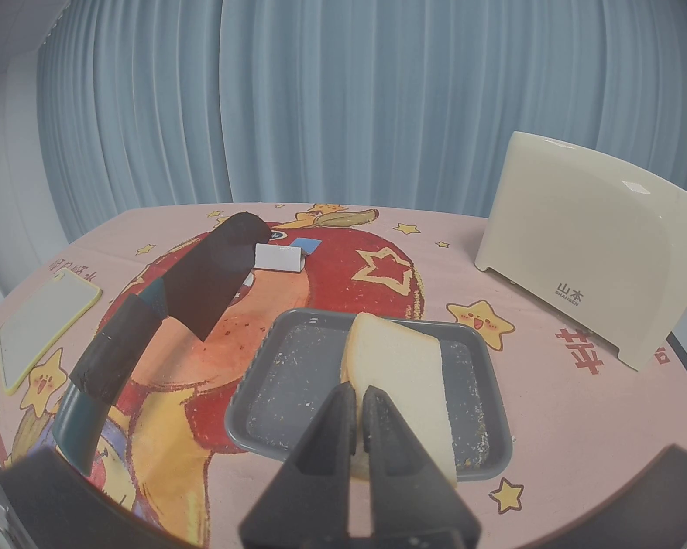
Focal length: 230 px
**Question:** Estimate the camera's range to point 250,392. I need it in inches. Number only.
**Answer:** 4.8

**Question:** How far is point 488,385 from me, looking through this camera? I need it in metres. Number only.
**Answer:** 0.117

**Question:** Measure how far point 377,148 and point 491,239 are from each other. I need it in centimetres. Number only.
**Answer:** 71.4

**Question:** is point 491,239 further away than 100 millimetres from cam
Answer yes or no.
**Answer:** Yes

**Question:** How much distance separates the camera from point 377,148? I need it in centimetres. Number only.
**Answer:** 77.7

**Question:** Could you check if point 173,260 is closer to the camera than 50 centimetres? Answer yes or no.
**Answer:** Yes

